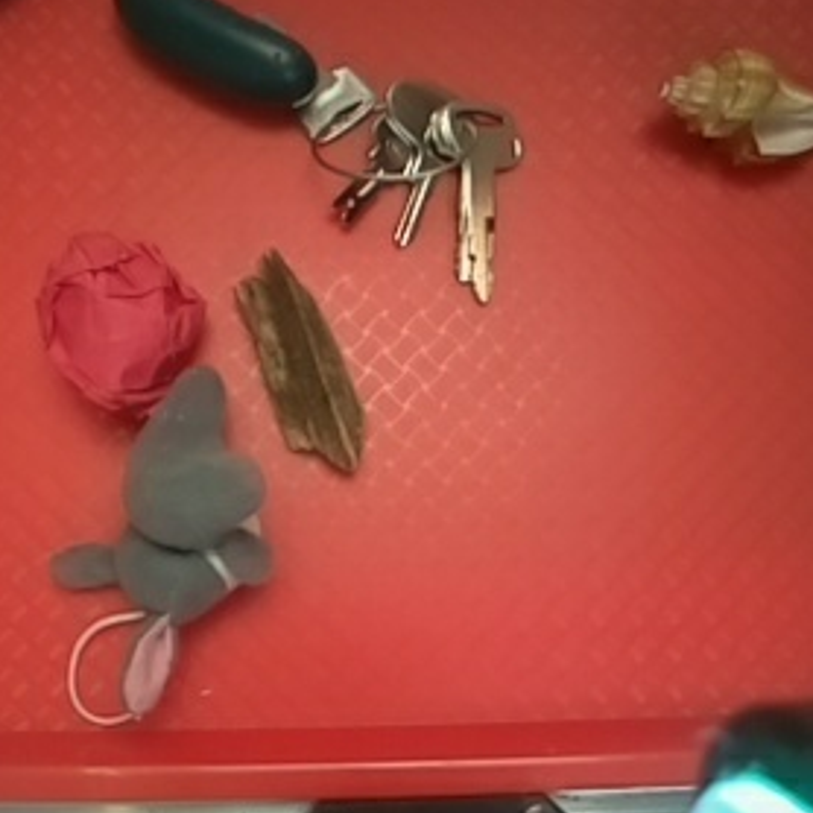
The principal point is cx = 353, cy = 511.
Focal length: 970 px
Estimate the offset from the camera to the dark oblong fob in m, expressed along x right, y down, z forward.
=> -0.042, -0.147, 0.292
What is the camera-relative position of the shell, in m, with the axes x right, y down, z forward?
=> 0.128, -0.124, 0.289
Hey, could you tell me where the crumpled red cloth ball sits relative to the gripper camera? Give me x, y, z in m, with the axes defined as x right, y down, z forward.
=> -0.068, -0.053, 0.277
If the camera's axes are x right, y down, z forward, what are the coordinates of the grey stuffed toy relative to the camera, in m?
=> -0.050, 0.001, 0.273
